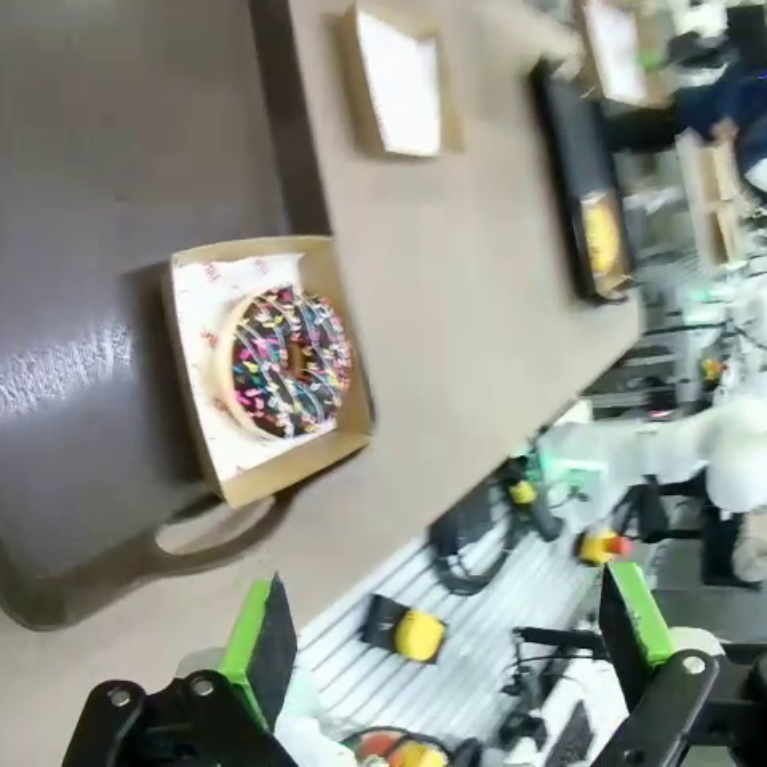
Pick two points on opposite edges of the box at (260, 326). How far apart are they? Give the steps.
Actual size ≈ 15.0 cm
Edges: (240, 242), (298, 481)
Size in pixels = sqrt((298 - 240)^2 + (481 - 242)^2) = 246 px
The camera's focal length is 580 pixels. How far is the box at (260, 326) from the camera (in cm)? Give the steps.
Depth = focal length * actual size / size in pixels = 580 * 15.0 / 246 = 35.4 cm
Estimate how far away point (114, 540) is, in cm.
26.7
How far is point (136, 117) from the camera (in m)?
0.284
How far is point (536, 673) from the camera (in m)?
0.894
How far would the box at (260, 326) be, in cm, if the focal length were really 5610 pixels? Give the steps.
Depth = focal length * actual size / size in pixels = 5610 * 15.0 / 246 = 342.1 cm
